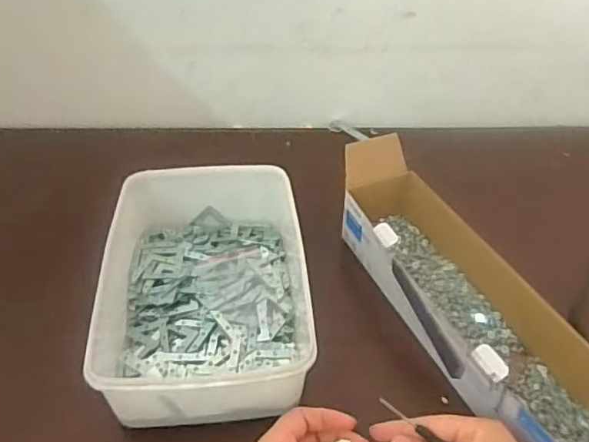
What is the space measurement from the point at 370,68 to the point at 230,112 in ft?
0.72

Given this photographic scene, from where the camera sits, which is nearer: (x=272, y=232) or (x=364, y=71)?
(x=272, y=232)

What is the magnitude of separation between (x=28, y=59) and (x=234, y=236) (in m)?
0.47

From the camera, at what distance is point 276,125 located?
86.5 cm

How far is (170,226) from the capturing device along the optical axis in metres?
0.65

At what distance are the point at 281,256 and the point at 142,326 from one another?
0.16 m

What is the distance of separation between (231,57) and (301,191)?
21.4 centimetres

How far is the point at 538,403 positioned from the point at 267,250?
0.945 ft

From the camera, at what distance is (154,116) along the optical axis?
0.89 metres

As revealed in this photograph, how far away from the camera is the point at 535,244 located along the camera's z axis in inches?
32.77

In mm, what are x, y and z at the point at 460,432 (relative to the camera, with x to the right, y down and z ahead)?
(118, 151, 405)

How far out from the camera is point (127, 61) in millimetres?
839

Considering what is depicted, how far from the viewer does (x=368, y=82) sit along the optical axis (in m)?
0.83

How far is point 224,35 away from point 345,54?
0.569 feet

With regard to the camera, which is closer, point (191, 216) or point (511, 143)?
point (191, 216)

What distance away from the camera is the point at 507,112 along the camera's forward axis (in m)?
0.88

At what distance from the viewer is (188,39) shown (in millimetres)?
788

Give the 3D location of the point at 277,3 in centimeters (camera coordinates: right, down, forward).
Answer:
(-2.3, -28.7, 74.8)

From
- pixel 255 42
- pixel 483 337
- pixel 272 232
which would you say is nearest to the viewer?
pixel 483 337

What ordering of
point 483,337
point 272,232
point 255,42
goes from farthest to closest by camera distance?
point 255,42
point 272,232
point 483,337

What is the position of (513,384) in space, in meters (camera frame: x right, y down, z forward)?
(0.190, 0.142, 0.493)

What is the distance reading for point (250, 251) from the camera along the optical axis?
59.3 cm

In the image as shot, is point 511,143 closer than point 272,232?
No
